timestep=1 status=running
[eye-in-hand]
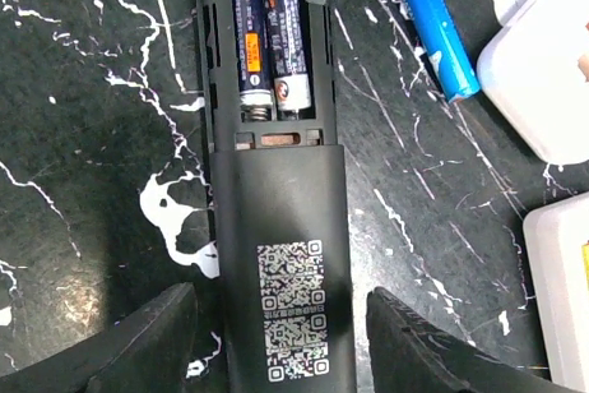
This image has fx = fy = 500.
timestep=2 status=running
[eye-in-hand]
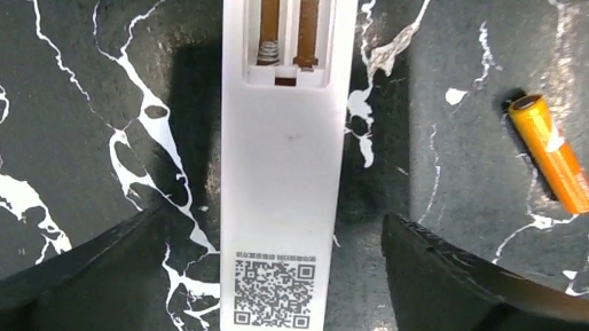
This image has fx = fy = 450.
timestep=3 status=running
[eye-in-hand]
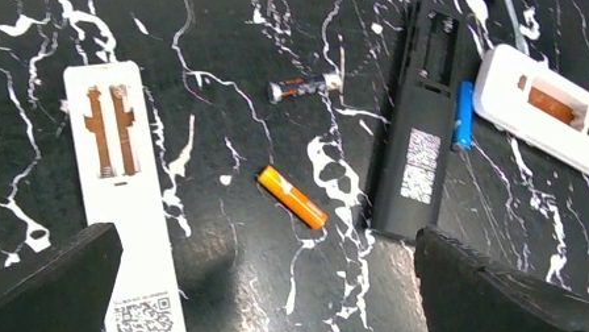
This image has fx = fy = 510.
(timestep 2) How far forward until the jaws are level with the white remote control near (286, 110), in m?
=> About 0.010 metres
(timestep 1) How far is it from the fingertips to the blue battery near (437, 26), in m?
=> About 0.095 metres
